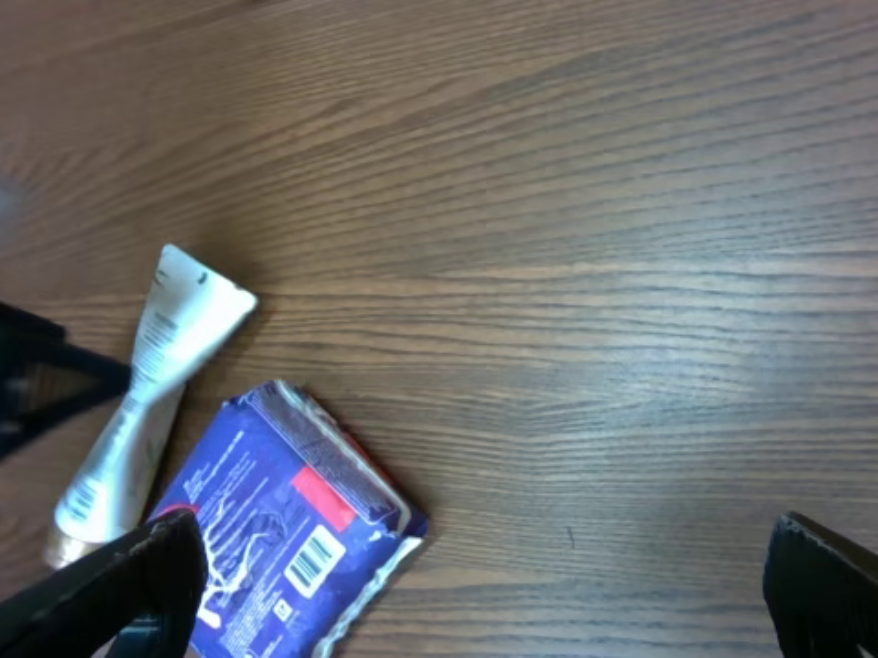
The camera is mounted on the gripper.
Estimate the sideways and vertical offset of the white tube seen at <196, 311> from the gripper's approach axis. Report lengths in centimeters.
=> 17 cm to the left; 7 cm down
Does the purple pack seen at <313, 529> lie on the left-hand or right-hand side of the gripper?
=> left
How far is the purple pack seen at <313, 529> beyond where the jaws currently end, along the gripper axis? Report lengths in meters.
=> 0.15 m
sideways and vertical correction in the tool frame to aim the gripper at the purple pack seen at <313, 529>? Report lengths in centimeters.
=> 8 cm to the left; 14 cm down
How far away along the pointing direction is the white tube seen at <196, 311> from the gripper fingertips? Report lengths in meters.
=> 0.25 m
